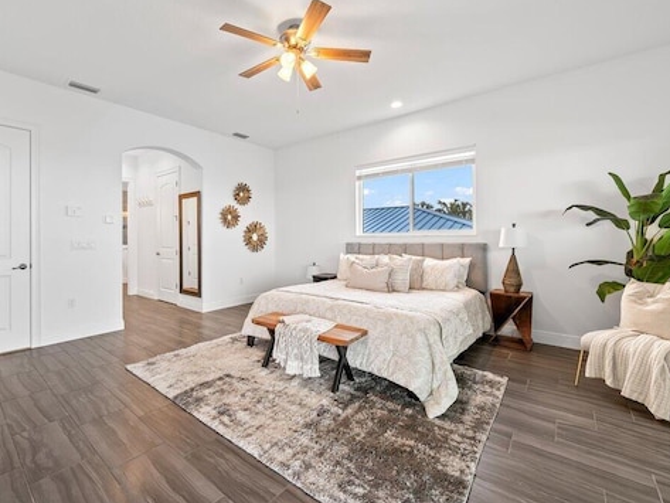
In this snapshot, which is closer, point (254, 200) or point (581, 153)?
point (581, 153)

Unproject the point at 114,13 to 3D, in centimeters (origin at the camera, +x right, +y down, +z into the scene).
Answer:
(-173, -185, 237)

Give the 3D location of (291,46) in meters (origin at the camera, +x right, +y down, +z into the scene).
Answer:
(-0.36, -1.61, 2.52)

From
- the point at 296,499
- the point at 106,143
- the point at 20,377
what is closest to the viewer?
the point at 296,499

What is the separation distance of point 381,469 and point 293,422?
646 mm

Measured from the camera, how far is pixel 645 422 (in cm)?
243

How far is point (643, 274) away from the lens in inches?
122

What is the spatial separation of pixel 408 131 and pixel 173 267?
15.5 ft

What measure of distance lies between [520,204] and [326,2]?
307cm

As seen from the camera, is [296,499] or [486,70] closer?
[296,499]

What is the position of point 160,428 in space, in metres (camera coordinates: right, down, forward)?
(-1.15, 1.15, 2.11)

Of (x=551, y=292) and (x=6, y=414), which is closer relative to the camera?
(x=6, y=414)

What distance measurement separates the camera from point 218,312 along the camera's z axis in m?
5.29

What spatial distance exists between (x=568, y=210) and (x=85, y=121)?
223 inches

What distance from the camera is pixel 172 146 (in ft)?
15.5

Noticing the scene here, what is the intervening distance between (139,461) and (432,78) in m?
4.23

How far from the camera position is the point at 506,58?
3.40m

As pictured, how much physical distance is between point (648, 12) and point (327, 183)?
395 cm

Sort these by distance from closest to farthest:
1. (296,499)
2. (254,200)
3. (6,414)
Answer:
(296,499)
(6,414)
(254,200)

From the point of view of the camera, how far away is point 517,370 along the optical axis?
327 centimetres

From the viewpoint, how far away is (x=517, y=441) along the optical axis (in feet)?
7.12

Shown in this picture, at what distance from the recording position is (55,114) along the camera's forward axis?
11.6ft

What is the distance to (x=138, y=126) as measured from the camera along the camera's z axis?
14.0 feet
